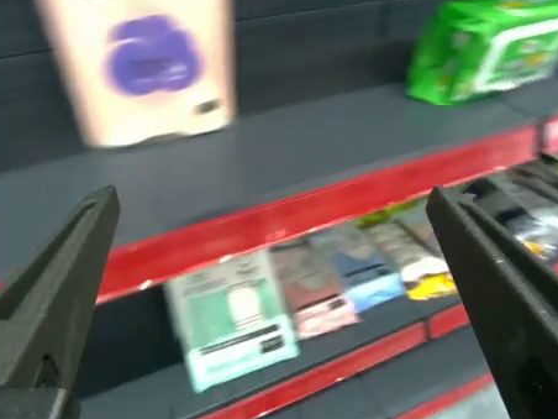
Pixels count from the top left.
Operator: How far from the surface at (524, 56) is the roll pack at (147, 61)?
Robot: The estimated distance from the surface at (524, 56) to the roll pack at (147, 61) is 16.8 in.
Operator: What's the depth of the surface at (25, 218) in this frame?
Robot: The camera is separated from the surface at (25, 218) by 13.7 in.
Operator: what is distance between the surface at (25, 218) and the surface at (332, 200)
Robot: A straight line from the surface at (25, 218) to the surface at (332, 200) would be 11.3 in long.
Operator: The surface at (510, 143) or the roll pack at (147, 61), farther from camera?
Robot: Of the surface at (510, 143) and the roll pack at (147, 61), the one sitting further away is the surface at (510, 143).
Operator: Need depth of the surface at (524, 56) from the camera.
Robot: Relative to the camera, the surface at (524, 56) sits at a depth of 19.5 in.
Operator: If you measured from the camera, would the surface at (214, 155) or the surface at (432, 300) be closer?
Robot: The nearer to the camera, of the surface at (214, 155) and the surface at (432, 300), is the surface at (214, 155).
Operator: As seen in the photo, which lies farther from the camera: the surface at (332, 200) or the surface at (178, 357)?
Robot: In this photo, of the surface at (332, 200) and the surface at (178, 357), the more distant one is the surface at (178, 357).
Operator: How much distance lies between the surface at (510, 143) and the surface at (432, 300), point to point?
Robot: A straight line from the surface at (510, 143) to the surface at (432, 300) would be 16.7 in long.
